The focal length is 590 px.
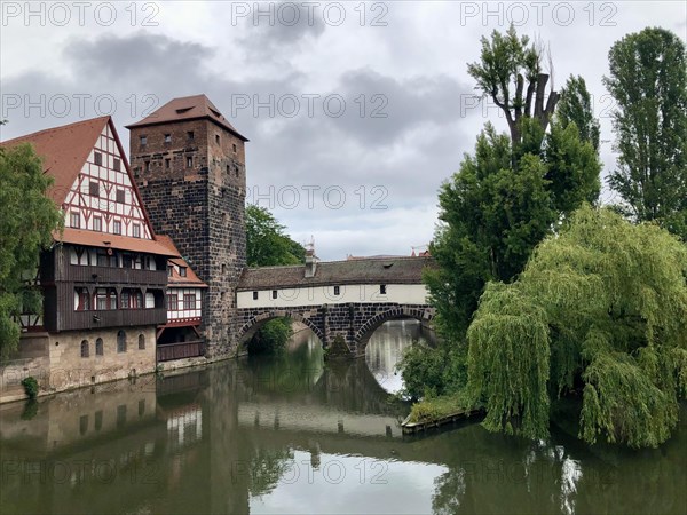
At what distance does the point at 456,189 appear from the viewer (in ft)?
67.8

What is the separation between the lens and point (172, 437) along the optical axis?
679 inches

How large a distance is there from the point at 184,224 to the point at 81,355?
1193 centimetres

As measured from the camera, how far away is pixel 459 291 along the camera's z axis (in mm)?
20438

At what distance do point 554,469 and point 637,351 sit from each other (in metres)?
3.27

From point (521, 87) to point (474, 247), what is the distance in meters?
6.43

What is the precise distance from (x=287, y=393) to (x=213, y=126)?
1821 centimetres

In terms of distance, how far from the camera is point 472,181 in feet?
65.4

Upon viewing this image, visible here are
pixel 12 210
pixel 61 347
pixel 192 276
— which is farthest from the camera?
pixel 192 276

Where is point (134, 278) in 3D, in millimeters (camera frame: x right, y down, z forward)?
(-9840, 998, 27922)

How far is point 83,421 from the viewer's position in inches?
755

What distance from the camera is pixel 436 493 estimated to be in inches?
476

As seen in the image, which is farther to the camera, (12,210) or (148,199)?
(148,199)

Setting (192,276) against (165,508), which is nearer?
(165,508)

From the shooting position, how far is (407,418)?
17734 mm

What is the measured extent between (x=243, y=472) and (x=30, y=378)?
13.0 m

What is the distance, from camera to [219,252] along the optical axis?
118 feet

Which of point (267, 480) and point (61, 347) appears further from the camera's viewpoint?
point (61, 347)

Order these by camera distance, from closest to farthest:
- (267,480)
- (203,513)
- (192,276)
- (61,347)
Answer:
(203,513)
(267,480)
(61,347)
(192,276)

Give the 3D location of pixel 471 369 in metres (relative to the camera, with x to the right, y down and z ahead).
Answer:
(3.02, 2.64, 14.01)

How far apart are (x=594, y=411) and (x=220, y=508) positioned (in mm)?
7889

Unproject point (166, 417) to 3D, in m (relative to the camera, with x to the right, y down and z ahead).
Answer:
(-6.04, 5.45, 20.23)

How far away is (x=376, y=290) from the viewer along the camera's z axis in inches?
1314
